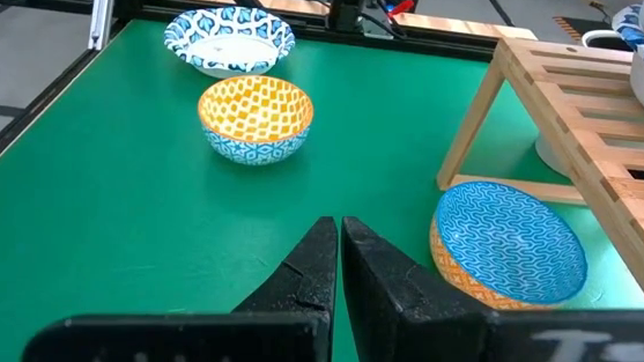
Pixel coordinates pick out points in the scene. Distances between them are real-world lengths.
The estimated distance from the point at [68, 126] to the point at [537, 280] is 49.7 cm.
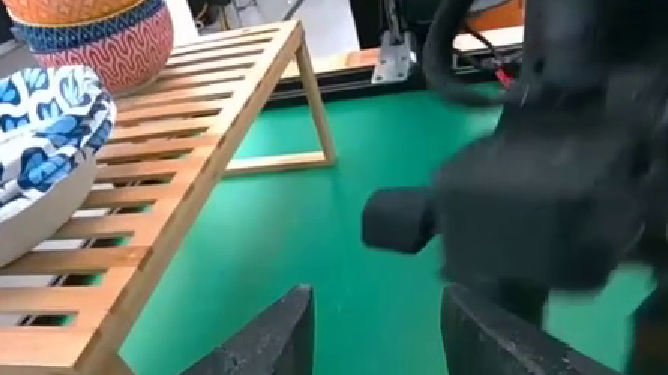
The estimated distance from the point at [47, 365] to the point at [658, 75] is 25.1 cm.
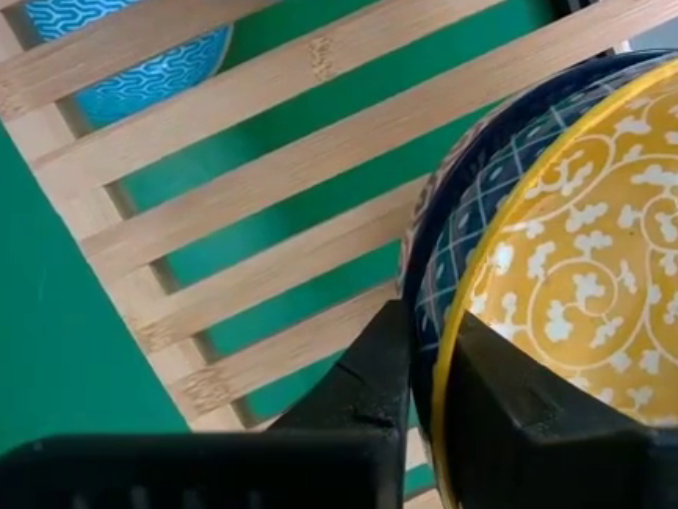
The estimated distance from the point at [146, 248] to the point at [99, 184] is 2.4 cm.
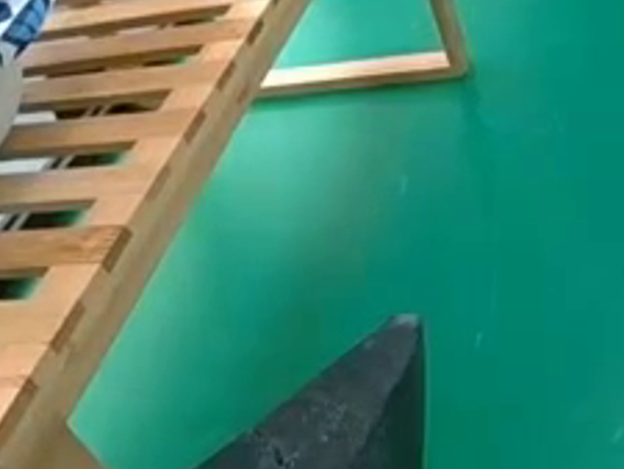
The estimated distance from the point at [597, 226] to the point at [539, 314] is 6.2 cm.
